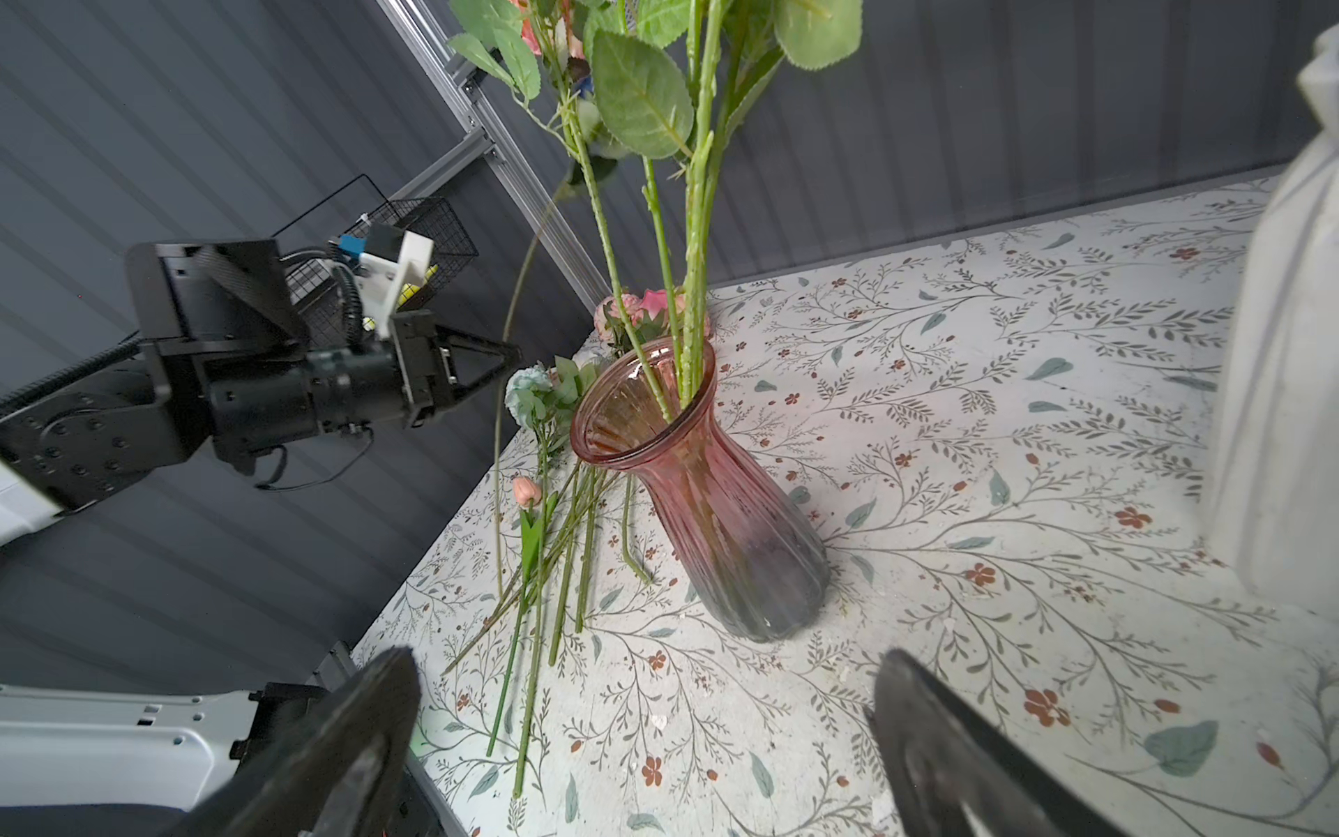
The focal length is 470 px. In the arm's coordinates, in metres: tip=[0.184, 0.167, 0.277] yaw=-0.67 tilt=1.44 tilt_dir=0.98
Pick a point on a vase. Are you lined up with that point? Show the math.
Vase: at (746, 542)
Where the gripper would land if lowered straight down: below the picture
Gap right in the picture: about -0.017 m
Gap up in the picture: about 0.151 m
Picture right, in the arm's axes = (cos(yaw), sin(yaw)) = (cos(-0.67), sin(-0.67)) = (0.784, -0.621)
Picture up, in the arm's axes = (-sin(yaw), cos(yaw)) = (0.621, 0.784)
Move = gap right * picture right + gap up * picture up = -0.017 * (0.784, -0.621) + 0.151 * (0.621, 0.784) = (0.080, 0.129) m
Target = tip + move = (0.184, 0.167) + (0.080, 0.129) = (0.264, 0.296) m
Distance to move = sqrt(0.080^2 + 0.129^2) = 0.152 m
Lined up (within 0.02 m)? 0.152 >= 0.02, so no
